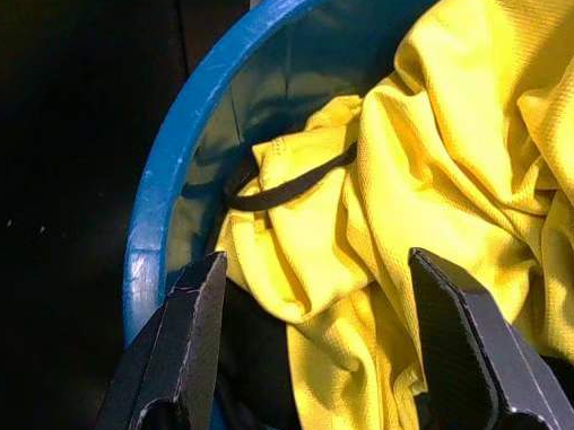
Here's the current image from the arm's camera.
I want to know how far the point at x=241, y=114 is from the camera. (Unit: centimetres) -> 20.6cm.
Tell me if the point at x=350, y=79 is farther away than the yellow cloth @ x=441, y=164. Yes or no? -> Yes.
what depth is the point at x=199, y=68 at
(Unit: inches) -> 7.1in.
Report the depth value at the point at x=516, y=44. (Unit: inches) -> 7.9in.
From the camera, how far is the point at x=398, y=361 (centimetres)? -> 18.4cm.
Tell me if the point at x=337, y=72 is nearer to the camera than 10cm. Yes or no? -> No.
